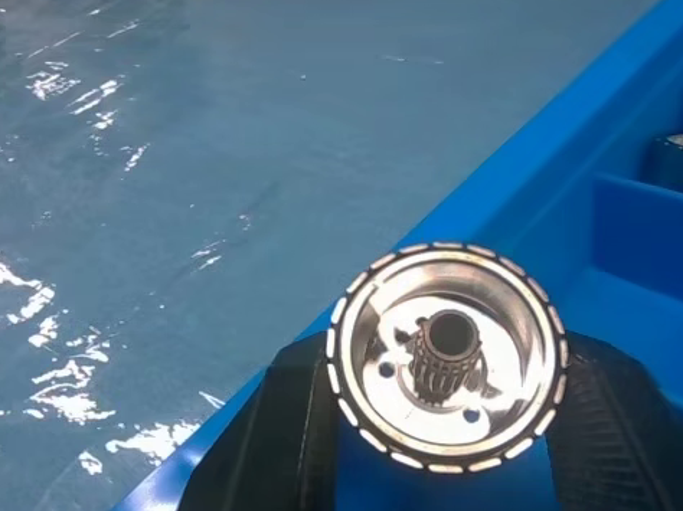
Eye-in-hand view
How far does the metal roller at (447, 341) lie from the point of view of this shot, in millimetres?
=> 91
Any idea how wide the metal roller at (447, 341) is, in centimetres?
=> 3.8
